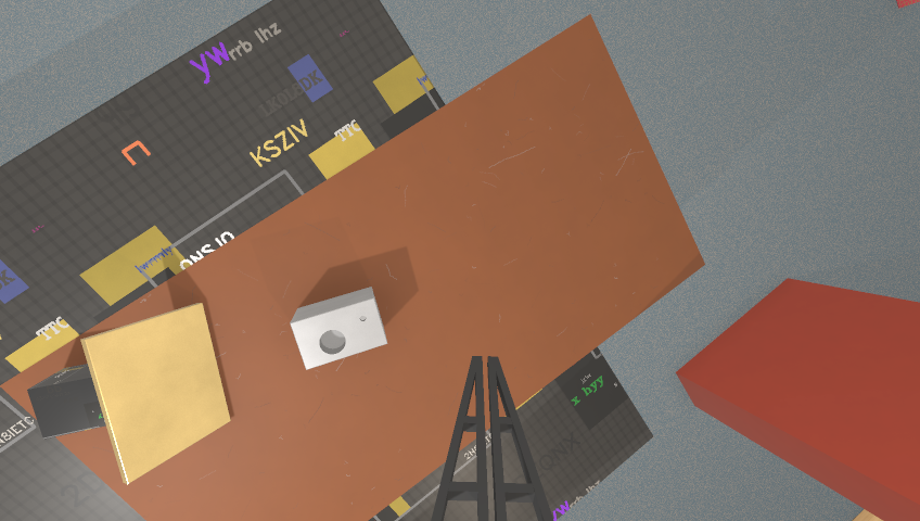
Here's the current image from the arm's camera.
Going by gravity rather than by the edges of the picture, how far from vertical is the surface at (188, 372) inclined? 39°
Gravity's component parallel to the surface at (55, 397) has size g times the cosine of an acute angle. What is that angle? 90°
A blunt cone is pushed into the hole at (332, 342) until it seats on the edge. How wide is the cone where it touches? 2 cm
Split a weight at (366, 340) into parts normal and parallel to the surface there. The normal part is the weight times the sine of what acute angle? 90°
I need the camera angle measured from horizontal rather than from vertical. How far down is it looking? 74°
